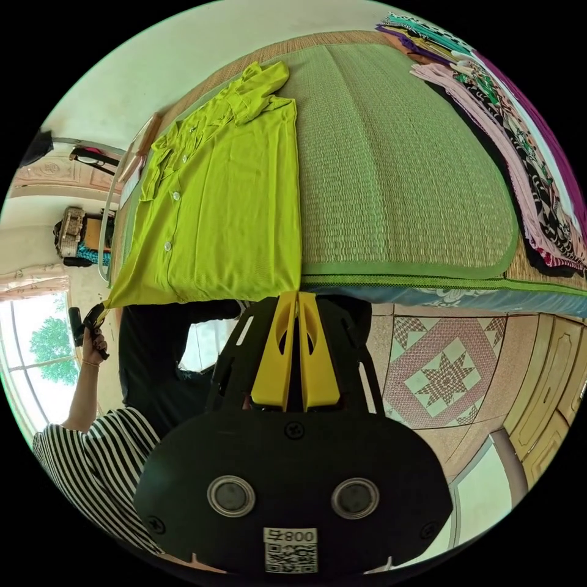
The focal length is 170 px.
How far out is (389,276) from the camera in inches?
6.73

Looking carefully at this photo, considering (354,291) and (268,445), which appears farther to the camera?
(354,291)

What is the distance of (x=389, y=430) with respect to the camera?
0.043 m

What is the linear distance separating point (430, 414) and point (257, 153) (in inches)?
46.98

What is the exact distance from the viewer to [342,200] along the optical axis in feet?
0.607

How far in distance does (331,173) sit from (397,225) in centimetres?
10.9

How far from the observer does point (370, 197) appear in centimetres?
16.9

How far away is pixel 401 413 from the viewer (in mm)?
661

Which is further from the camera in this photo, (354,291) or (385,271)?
(354,291)

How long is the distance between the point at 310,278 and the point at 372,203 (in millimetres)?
118

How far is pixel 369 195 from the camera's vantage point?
0.170 metres

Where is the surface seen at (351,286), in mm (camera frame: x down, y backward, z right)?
(-13, -191, 66)

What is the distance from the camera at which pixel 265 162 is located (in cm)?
21.3

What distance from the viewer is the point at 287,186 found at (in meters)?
0.198

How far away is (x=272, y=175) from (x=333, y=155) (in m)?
0.091

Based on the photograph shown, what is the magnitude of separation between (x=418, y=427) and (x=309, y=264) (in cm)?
107.8

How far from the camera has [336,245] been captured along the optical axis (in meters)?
0.191

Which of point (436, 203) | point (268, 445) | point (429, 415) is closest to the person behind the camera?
point (268, 445)

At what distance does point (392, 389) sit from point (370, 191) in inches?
33.81

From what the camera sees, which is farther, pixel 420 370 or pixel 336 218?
pixel 420 370

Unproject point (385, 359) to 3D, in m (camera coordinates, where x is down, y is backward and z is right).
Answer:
(0.285, -0.691, 0.415)

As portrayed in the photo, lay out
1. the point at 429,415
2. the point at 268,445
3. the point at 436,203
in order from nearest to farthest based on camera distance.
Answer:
the point at 268,445, the point at 436,203, the point at 429,415

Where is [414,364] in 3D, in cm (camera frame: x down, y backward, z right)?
(30.2, -63.3, 54.3)
